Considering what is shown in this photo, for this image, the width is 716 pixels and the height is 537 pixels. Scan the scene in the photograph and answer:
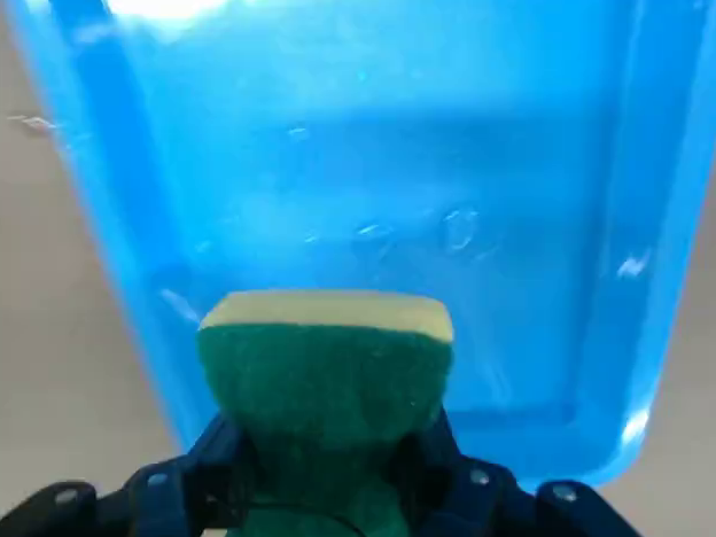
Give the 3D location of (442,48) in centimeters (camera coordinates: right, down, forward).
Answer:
(3.5, -9.2, 18.6)

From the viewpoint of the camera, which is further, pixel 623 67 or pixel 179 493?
pixel 623 67

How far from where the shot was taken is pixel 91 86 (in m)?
0.18

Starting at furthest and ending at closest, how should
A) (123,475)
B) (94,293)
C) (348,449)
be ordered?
(123,475) > (94,293) > (348,449)

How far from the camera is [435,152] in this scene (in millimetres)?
205

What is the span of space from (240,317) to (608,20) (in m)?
0.19

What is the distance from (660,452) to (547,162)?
0.709ft

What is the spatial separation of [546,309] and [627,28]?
0.13m

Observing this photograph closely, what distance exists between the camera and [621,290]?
0.22 m

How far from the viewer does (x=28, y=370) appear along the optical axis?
0.875 feet

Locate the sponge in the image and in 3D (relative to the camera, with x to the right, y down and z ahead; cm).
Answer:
(325, 368), at (-0.8, 2.5, 10.8)

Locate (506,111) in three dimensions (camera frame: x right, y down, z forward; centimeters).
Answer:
(6.6, -7.0, 19.7)

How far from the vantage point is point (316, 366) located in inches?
4.26

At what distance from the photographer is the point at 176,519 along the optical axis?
8.2 centimetres

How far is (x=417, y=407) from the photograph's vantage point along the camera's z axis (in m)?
0.11

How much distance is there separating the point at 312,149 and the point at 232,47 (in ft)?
0.17

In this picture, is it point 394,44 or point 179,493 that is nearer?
point 179,493

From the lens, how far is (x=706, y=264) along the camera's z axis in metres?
0.23
